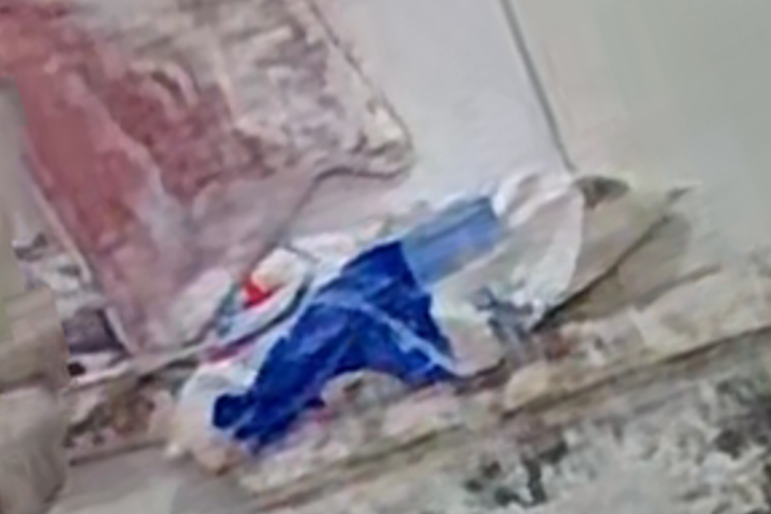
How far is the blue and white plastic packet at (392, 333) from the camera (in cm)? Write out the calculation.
Edges: (184, 454), (673, 189)
Real size: about 18.1 cm
Size in pixels = sqrt((673 - 184)^2 + (454 - 189)^2) = 556 px
Focal length: about 1930 px
Distance = focal length * real size / size in pixels = 1930 * 18.1 / 556 = 62.8 cm
